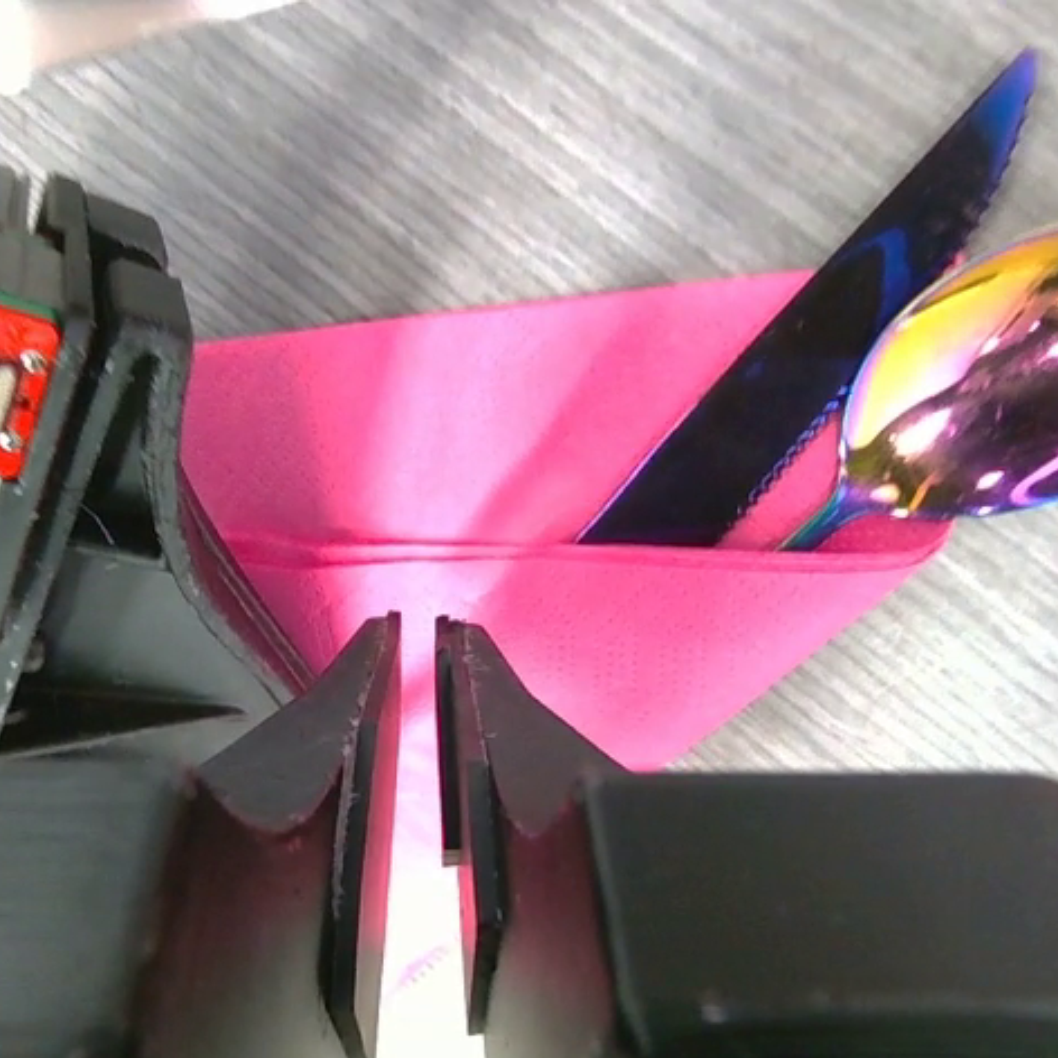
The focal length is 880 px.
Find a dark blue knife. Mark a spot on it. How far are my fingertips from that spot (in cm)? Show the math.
Where the fingertips would meet: at (419, 643), depth ≈ 14.9 cm
Dark blue knife: at (783, 386), depth ≈ 14.9 cm
Forward = object depth − fingertip depth = 14.9 − 14.9 = 0.0 cm
Right of the fingertips ≈ 6.2 cm
Down from the fingertips ≈ -4.4 cm
Distance = √(forward² + right² + down²) = √(0.0² + 6.2² + (-4.4)²) = 7.6 cm
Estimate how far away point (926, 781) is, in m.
0.035
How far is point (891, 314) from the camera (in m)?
0.140
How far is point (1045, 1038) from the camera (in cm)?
2.9
